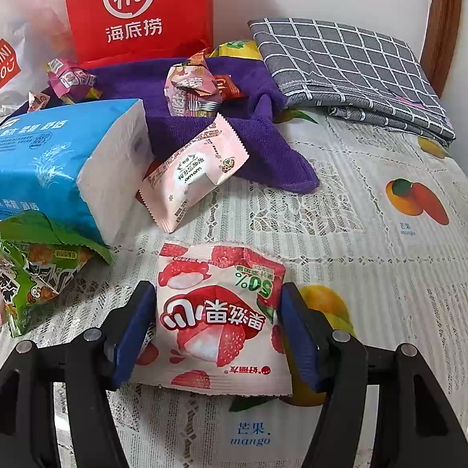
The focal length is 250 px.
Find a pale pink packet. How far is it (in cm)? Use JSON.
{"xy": [196, 172], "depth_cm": 14.1}
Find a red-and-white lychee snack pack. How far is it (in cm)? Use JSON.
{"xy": [216, 316], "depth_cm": 9.8}
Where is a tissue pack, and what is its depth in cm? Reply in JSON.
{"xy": [52, 168], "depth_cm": 10.3}
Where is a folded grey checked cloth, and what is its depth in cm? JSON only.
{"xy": [352, 72], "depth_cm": 27.4}
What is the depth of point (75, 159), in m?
0.106
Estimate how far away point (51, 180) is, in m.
0.103
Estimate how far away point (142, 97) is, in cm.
27.8
